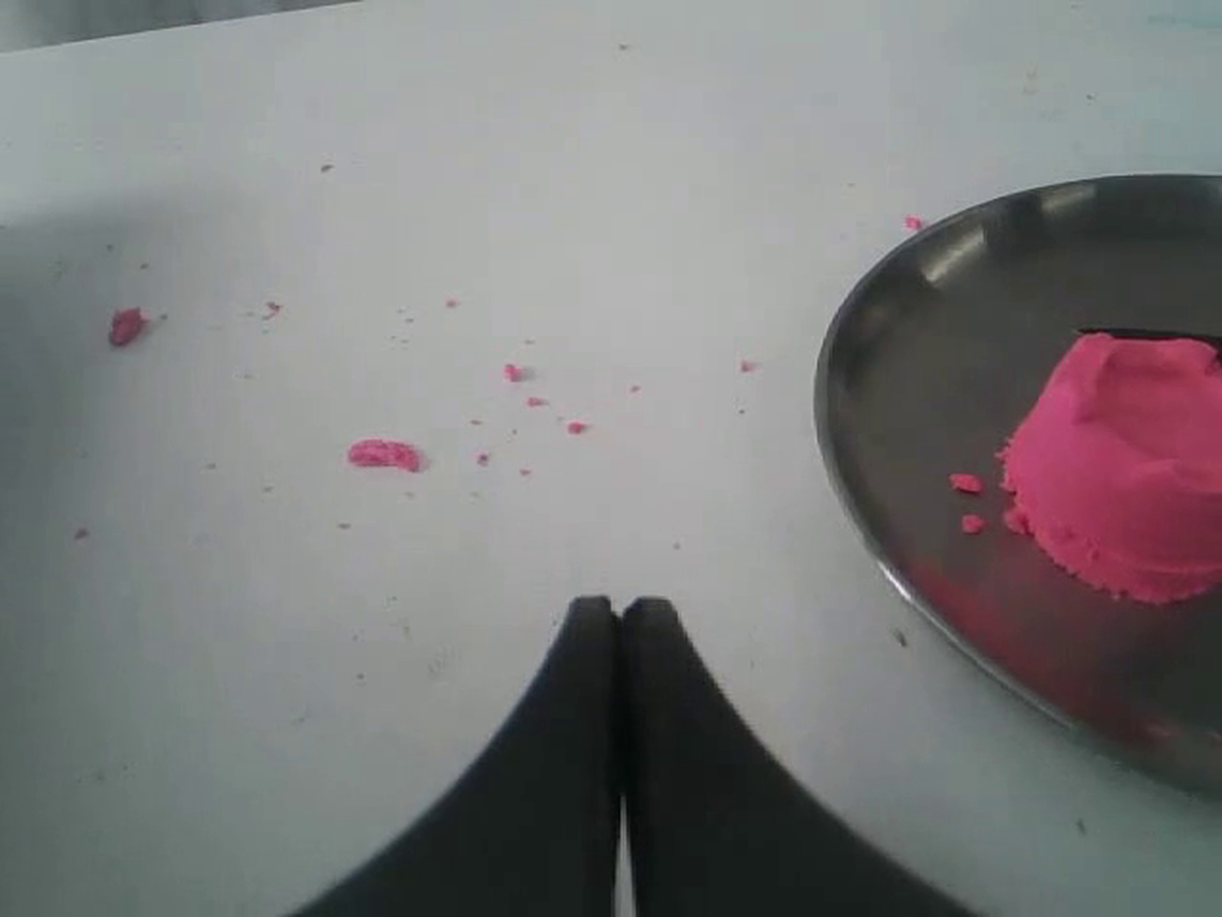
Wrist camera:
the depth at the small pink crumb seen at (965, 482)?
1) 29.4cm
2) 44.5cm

1)

